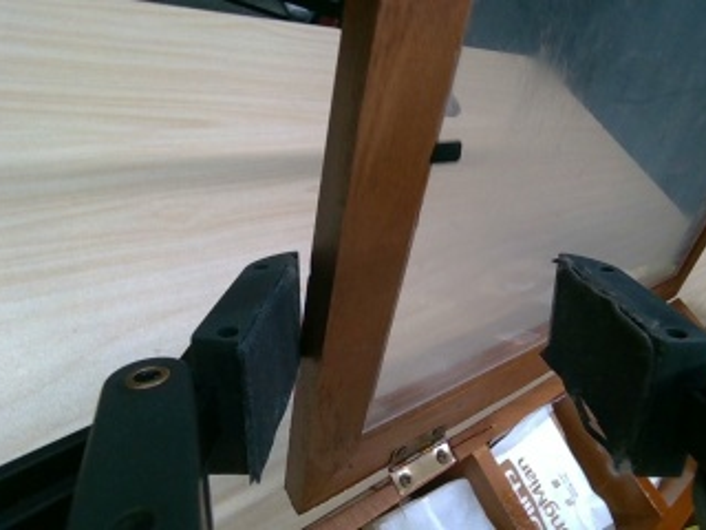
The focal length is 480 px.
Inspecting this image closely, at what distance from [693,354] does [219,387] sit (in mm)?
67

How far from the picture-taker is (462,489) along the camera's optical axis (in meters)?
0.158

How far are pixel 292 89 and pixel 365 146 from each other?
0.278m

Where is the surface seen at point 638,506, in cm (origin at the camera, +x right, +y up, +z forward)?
(11.1, -9.4, 17.6)

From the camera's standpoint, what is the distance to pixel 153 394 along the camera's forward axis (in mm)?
64

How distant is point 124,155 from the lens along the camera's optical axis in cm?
23.9

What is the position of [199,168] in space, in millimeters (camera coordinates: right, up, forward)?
(-78, 49, 253)

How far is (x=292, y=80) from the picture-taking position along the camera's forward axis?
0.334 meters

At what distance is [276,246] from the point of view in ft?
0.796

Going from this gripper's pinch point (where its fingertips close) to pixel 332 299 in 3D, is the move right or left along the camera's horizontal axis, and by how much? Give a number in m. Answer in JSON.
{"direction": "left", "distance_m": 0.022}

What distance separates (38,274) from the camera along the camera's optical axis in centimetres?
19.0

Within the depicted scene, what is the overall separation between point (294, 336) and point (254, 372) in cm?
2.1

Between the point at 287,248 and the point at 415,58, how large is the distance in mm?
183

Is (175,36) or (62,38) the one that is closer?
(62,38)

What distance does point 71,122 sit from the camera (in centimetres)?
23.8

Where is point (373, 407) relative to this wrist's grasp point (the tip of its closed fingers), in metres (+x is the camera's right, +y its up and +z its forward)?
(-0.013, -0.026, 0.001)

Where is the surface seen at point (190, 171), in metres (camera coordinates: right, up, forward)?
(-0.082, 0.048, 0.249)

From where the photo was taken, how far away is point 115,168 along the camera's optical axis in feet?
0.761

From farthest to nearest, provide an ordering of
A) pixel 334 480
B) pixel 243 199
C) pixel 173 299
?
pixel 243 199 > pixel 173 299 > pixel 334 480

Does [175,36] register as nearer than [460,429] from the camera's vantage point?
No

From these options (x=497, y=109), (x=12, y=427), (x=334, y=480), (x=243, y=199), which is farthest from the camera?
(x=243, y=199)

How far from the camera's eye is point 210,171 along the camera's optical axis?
10.03 inches

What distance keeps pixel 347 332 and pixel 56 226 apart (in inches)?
6.63

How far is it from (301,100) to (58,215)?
171mm

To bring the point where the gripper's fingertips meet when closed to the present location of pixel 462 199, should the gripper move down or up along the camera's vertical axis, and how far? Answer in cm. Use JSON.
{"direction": "up", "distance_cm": 2.1}

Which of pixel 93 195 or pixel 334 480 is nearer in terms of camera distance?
pixel 334 480

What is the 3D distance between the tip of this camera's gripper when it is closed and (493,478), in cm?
8.1
